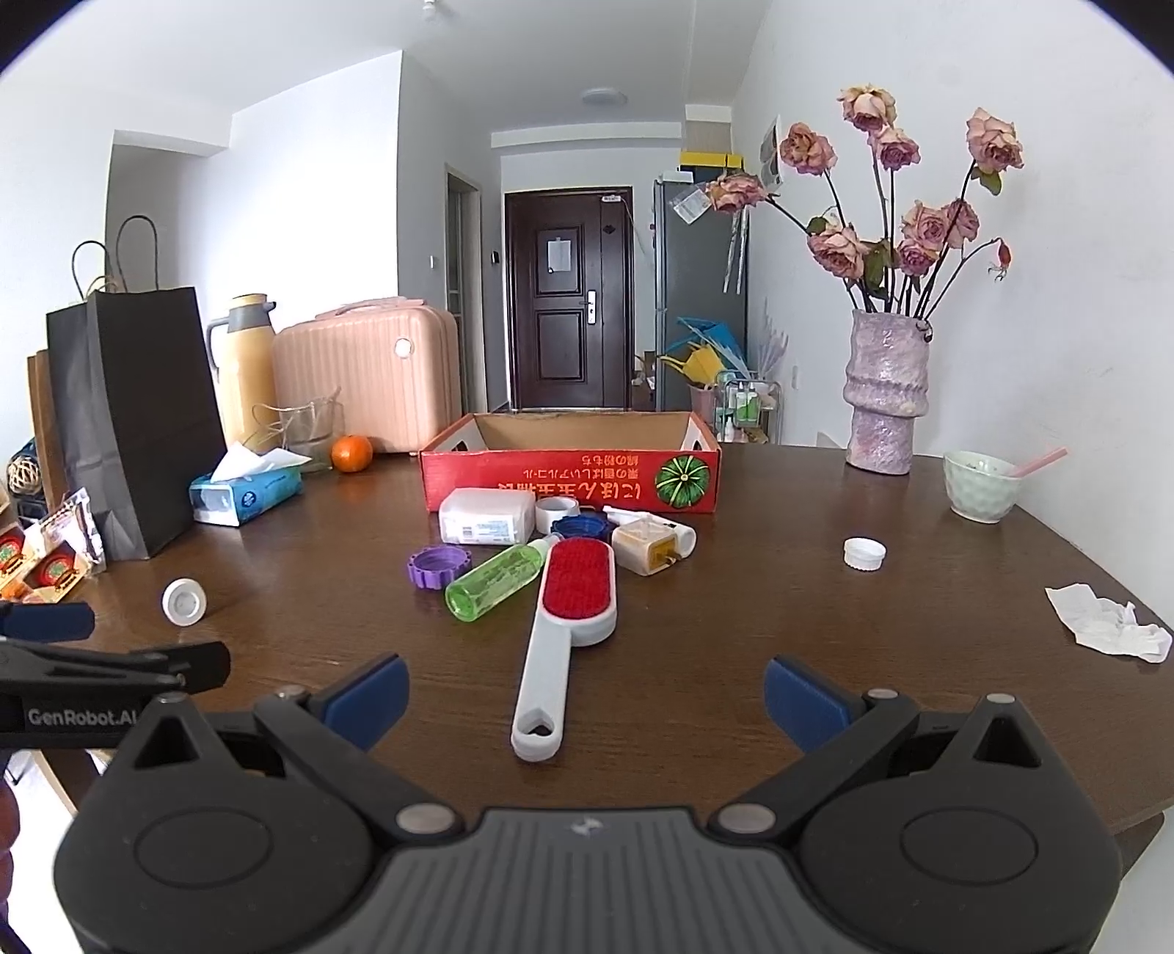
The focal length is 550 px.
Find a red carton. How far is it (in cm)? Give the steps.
Location: (621, 459)
Edges: (420, 462), (719, 462)
Apparent size = 719 - 420 = 299 px
True size ≈ 32.3 cm
Depth = focal length * true size / apparent size = 550 * 32.3 / 299 = 59.4 cm
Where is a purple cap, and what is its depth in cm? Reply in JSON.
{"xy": [434, 568], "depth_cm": 46.1}
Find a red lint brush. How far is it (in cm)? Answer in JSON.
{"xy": [577, 594], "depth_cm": 37.8}
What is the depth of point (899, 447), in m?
0.72
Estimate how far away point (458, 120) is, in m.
3.17
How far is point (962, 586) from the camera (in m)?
0.42
